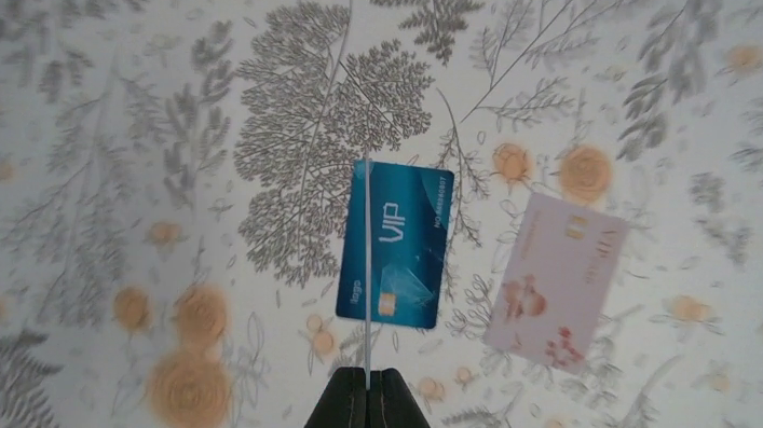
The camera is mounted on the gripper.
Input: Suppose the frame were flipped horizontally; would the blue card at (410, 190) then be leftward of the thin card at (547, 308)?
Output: no
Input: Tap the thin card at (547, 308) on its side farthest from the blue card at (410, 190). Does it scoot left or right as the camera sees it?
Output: left
